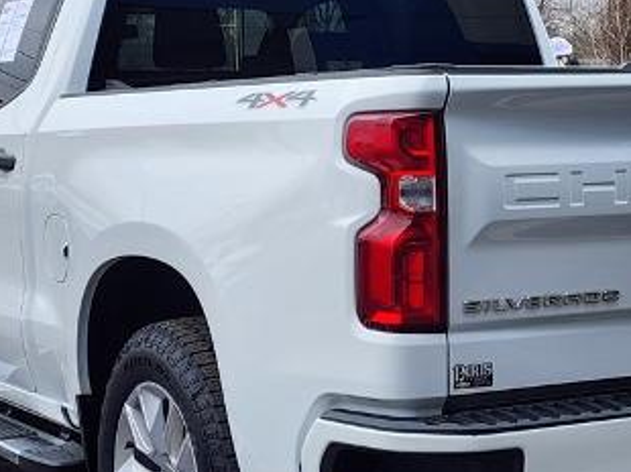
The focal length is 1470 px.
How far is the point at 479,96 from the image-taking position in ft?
10.2

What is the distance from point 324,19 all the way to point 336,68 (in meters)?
0.19

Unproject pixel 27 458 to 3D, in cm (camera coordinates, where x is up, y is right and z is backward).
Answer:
(-67, -86, -450)

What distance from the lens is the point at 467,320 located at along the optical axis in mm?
3124

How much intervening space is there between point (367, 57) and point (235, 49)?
49 cm

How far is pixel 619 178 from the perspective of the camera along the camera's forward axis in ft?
10.6

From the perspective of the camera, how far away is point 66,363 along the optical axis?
439cm

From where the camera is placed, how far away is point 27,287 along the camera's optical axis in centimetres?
461

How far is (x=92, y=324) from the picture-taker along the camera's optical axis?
4.35m

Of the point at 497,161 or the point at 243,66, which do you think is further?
the point at 243,66

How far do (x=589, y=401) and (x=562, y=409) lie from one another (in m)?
0.09

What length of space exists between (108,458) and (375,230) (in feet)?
4.61

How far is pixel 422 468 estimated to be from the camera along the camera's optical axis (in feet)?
10.3

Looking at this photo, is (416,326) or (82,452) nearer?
(416,326)

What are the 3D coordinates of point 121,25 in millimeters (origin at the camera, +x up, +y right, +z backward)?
(685, -630, -4841)

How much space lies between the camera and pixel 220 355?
3.55 metres

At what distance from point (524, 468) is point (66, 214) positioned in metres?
1.78

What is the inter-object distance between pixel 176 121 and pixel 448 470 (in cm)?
124

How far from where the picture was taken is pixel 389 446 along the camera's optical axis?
10.0 feet

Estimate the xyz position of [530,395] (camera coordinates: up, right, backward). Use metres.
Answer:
(-0.35, 0.47, -3.20)
